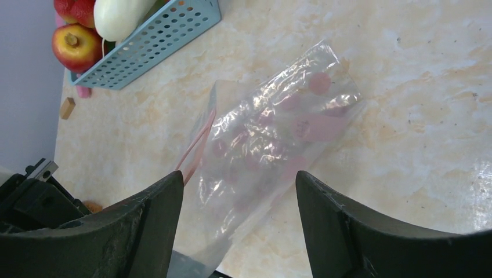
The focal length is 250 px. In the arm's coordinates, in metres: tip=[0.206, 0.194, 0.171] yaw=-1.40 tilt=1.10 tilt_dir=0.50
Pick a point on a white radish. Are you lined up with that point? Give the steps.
White radish: at (118, 14)
Where the gripper would land if lowered straight down: (317, 175)
Gap right in the image ≈ -0.205 m
Gap up in the image ≈ 0.200 m
Image right, in the arm's axes = (cos(yaw), sin(yaw)) = (cos(-1.40), sin(-1.40)) = (0.170, -0.985)
Image up, in the arm's axes = (-sin(yaw), cos(yaw)) = (0.985, 0.170)
Move = gap right · image right + gap up · image up = -0.205 · (0.170, -0.985) + 0.200 · (0.985, 0.170) = (0.162, 0.236) m
New position = tip + move = (0.206, 0.194) + (0.162, 0.236) = (0.368, 0.430) m
Length of the move = √(0.162² + 0.236²) = 0.286 m
Lined up (within 0.02 m)? 0.286 ≥ 0.02, so no
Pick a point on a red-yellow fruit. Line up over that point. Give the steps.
Red-yellow fruit: at (76, 41)
Where the gripper would land if lowered straight down: (317, 175)
Gap right in the image ≈ -0.304 m
Gap up in the image ≈ 0.190 m
Image right, in the arm's axes = (cos(yaw), sin(yaw)) = (cos(-1.40), sin(-1.40)) = (0.170, -0.985)
Image up, in the arm's axes = (-sin(yaw), cos(yaw)) = (0.985, 0.170)
Move = gap right · image right + gap up · image up = -0.304 · (0.170, -0.985) + 0.190 · (0.985, 0.170) = (0.135, 0.332) m
New position = tip + move = (0.206, 0.194) + (0.135, 0.332) = (0.341, 0.526) m
Length of the move = √(0.135² + 0.332²) = 0.358 m
Lined up already (within 0.02 m)? 0.358 ≥ 0.02, so no
